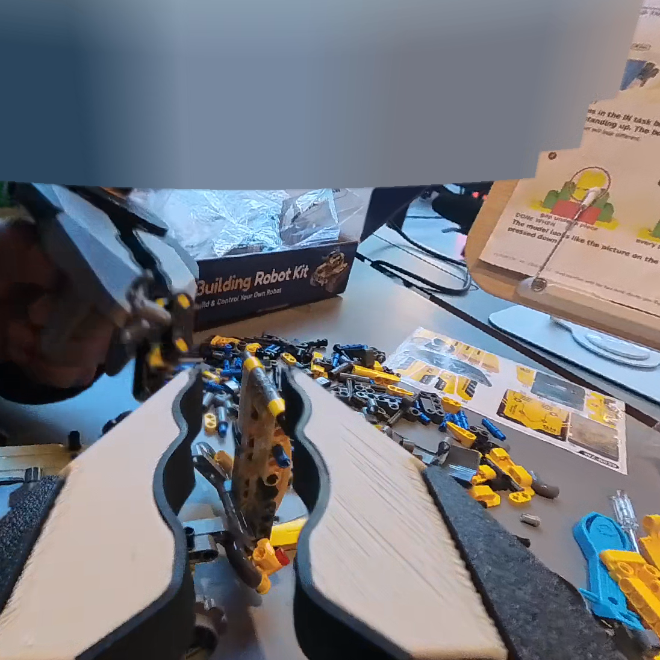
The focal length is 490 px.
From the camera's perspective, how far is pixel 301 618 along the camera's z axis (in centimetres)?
6.9

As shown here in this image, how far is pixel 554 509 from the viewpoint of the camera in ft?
1.03

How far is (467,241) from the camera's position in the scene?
510 millimetres

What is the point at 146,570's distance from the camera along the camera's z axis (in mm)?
65

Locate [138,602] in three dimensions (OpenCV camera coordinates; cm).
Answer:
(-2.7, 3.9, 5.9)

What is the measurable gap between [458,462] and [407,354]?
165mm

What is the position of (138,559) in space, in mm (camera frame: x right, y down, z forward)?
(-30, 36, 67)

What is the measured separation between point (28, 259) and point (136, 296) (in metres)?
0.09

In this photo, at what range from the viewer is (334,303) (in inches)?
21.37

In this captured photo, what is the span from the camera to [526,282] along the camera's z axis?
0.48 meters

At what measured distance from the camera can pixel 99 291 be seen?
0.532 feet

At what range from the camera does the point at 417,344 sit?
1.617ft

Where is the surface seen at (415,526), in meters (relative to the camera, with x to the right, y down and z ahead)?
(0.014, 0.034, 0.082)

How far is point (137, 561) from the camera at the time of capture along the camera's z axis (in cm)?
6.6
